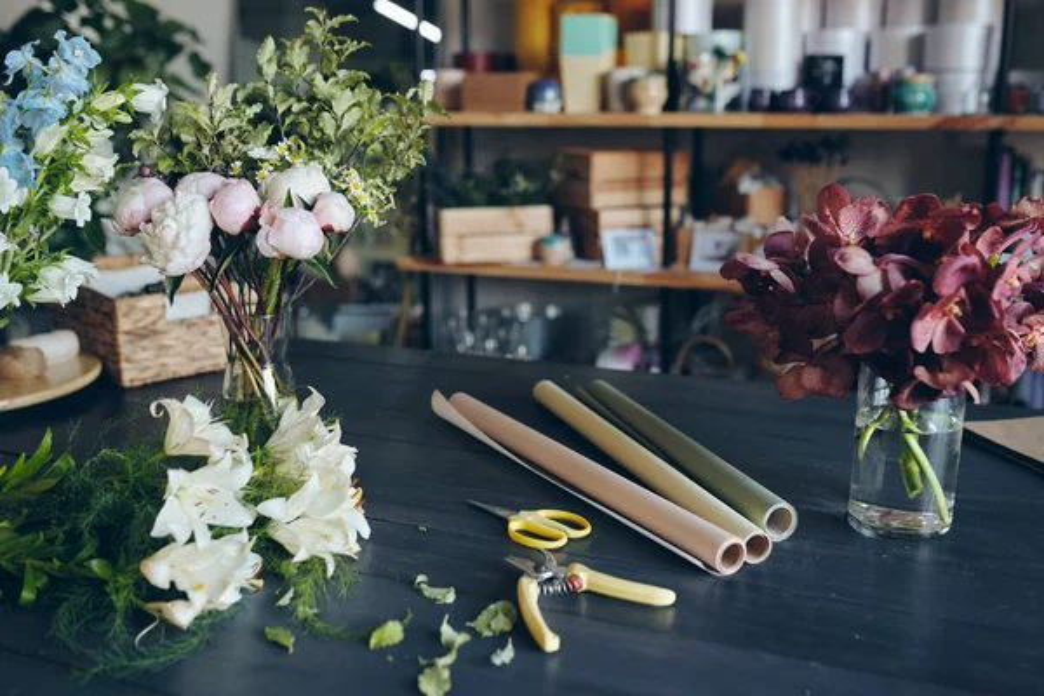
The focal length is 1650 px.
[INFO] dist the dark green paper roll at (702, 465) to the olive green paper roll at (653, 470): 7 centimetres.
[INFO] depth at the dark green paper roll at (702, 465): 222 centimetres.
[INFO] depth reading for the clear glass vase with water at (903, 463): 210 centimetres.
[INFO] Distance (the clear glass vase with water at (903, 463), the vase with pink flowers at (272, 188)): 89 centimetres.
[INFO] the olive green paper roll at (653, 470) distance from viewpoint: 221 centimetres.
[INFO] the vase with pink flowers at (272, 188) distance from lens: 215 centimetres.
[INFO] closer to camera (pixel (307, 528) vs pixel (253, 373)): Pixel (307, 528).
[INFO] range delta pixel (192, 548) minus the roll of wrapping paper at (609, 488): -32 centimetres.
